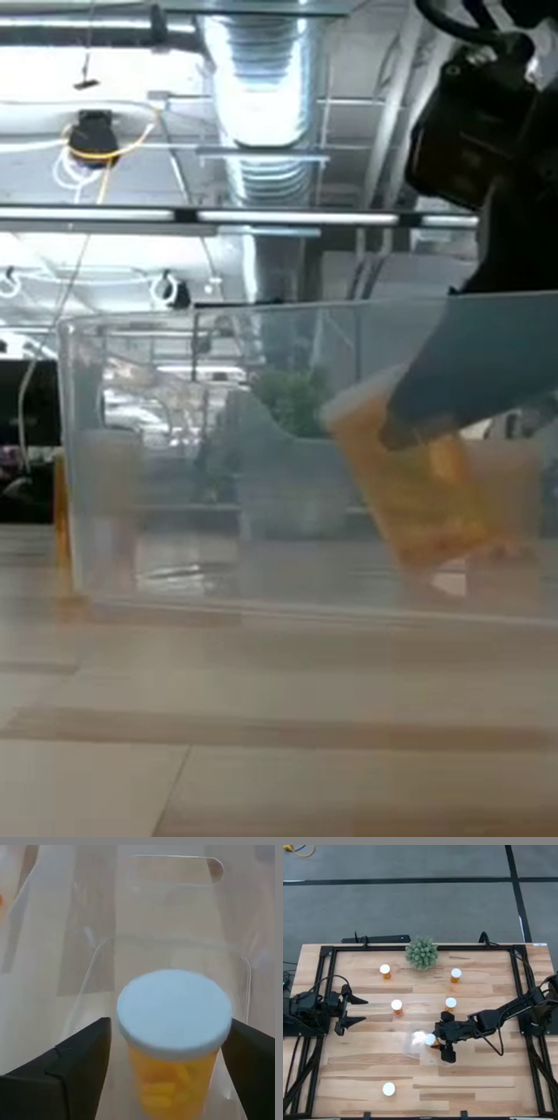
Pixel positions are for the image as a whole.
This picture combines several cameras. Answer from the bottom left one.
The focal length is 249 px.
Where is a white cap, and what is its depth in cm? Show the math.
Position in the image: (175, 1011)
Edge pixels: (118, 1015), (231, 1015)
Apparent size = 231 - 118 = 113 px
Actual size ≈ 4.1 cm
Depth = focal length · actual size / apparent size = 249 · 4.1 / 113 = 9.0 cm
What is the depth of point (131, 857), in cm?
25.0
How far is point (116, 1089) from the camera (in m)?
0.154
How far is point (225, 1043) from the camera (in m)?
0.097
